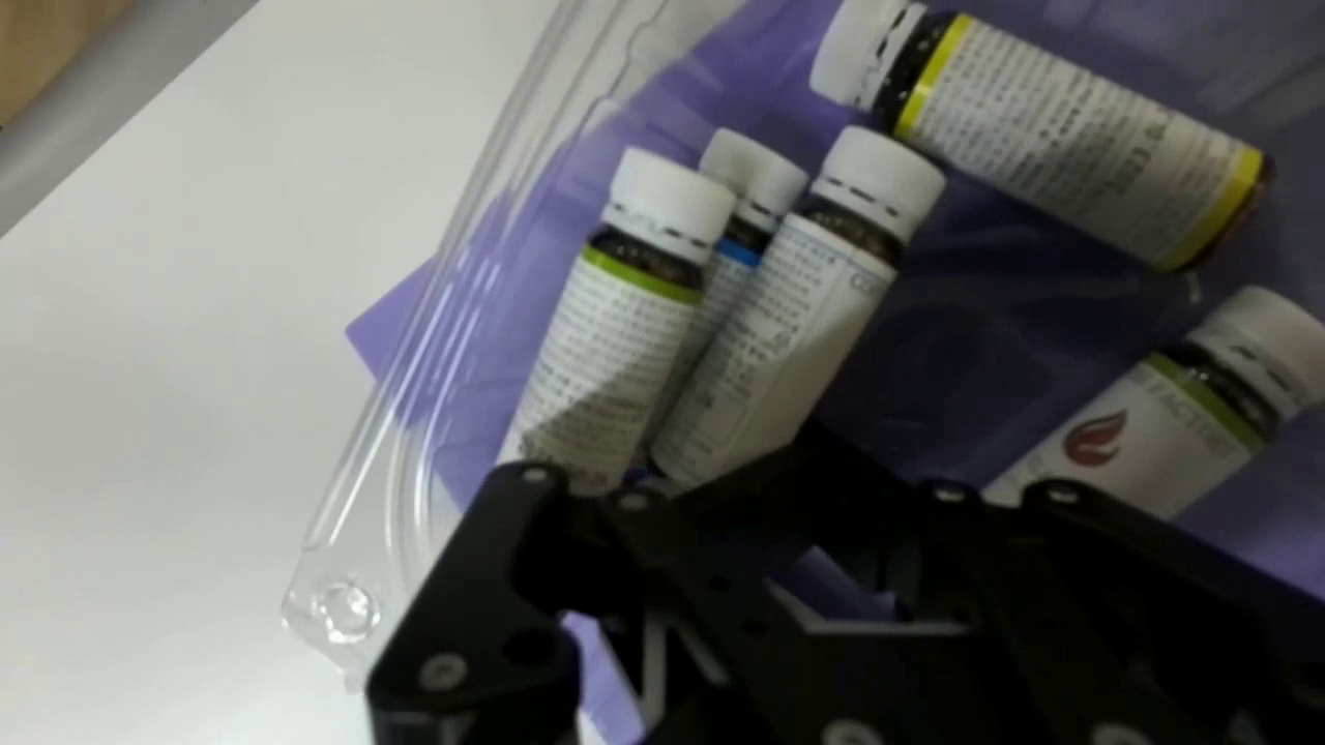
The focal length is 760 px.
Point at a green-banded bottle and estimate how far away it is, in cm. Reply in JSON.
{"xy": [610, 341], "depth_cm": 13.0}
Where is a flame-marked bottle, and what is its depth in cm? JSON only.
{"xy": [1140, 445], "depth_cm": 12.7}
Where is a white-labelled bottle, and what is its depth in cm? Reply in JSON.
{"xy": [788, 341], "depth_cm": 13.5}
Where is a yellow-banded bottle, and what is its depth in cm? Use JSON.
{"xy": [1082, 145], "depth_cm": 12.4}
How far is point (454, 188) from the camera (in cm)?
19.0
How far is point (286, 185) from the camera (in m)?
0.20
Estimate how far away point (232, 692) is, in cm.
23.0
